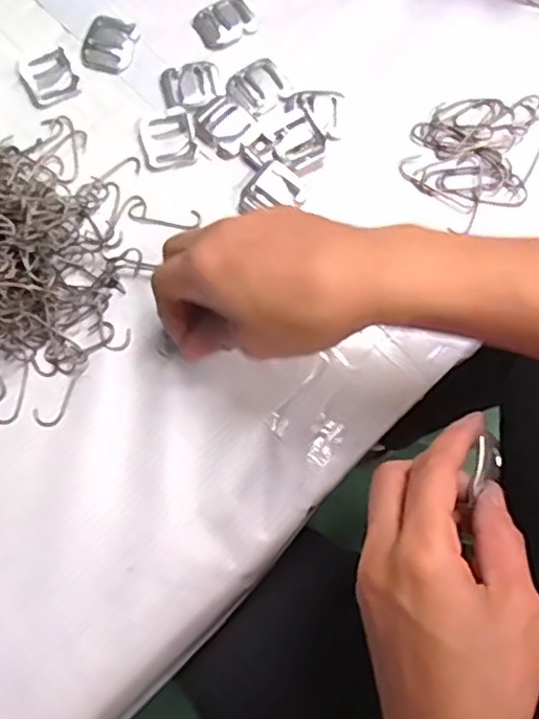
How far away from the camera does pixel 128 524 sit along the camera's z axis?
1.093 ft

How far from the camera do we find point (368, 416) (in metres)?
0.355

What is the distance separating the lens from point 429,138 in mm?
397

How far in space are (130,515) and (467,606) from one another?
17.5cm

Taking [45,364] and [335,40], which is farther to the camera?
[335,40]

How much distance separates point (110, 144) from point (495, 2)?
259 millimetres

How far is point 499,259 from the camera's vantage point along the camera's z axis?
256 mm

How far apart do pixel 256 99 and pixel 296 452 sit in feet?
0.696

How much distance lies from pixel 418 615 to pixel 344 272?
0.129m

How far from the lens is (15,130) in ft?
1.299

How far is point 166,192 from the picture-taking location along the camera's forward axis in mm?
385

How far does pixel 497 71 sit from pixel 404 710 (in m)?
0.359

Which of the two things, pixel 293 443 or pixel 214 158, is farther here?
pixel 214 158

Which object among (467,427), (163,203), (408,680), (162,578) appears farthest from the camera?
(163,203)

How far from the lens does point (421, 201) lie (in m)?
0.385

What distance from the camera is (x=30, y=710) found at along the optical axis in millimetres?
312

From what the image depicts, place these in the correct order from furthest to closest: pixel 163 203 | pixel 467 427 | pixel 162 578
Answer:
pixel 163 203 > pixel 162 578 > pixel 467 427

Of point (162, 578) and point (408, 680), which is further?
point (162, 578)

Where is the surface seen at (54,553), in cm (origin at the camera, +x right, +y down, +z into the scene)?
(-10.7, 9.7, 32.7)

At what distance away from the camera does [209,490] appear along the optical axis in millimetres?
340

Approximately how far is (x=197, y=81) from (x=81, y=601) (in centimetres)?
30.1

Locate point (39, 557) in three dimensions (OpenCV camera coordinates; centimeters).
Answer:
(-11.4, 9.8, 32.6)

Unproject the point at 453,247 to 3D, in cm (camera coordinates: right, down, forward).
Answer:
(7.2, -4.4, 26.2)
